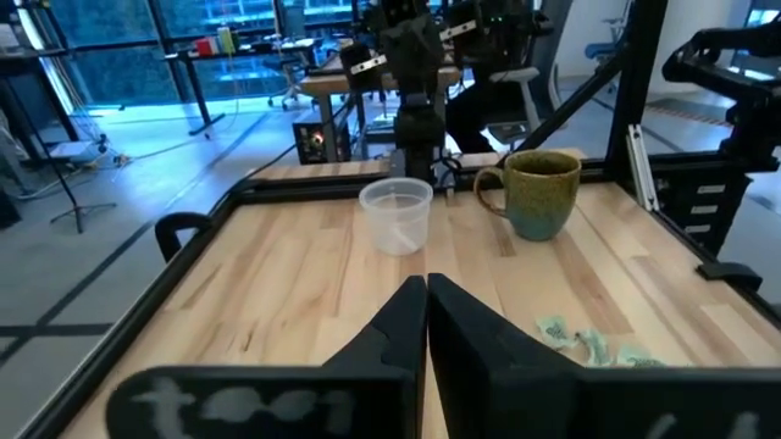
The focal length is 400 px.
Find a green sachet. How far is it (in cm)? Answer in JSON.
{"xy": [552, 329], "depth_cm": 43.5}
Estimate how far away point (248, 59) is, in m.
4.888
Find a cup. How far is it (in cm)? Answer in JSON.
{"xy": [538, 176], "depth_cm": 51.7}
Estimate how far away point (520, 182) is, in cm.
53.7
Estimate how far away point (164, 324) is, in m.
0.492
